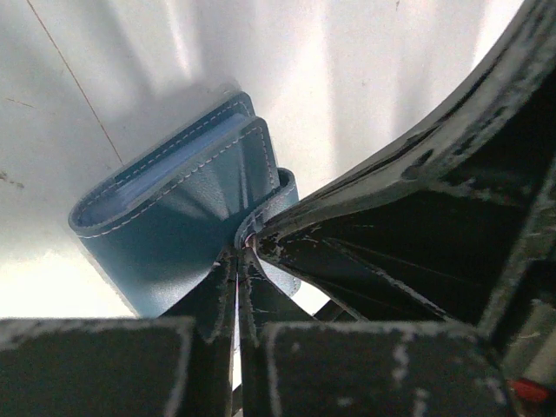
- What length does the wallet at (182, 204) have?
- roughly 7.2 centimeters
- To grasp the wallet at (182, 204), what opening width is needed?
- roughly 4.4 centimeters
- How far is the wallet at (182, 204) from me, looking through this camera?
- roughly 12.3 centimeters
